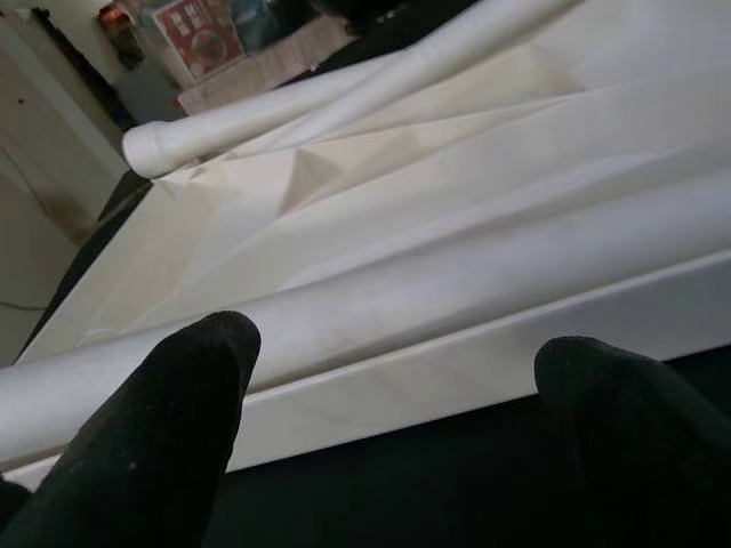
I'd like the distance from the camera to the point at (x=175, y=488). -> 63 millimeters
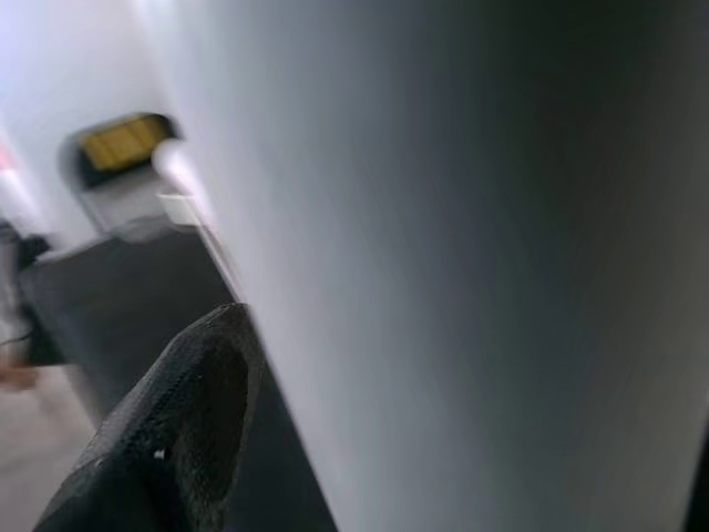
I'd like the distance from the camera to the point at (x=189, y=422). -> 62 millimeters
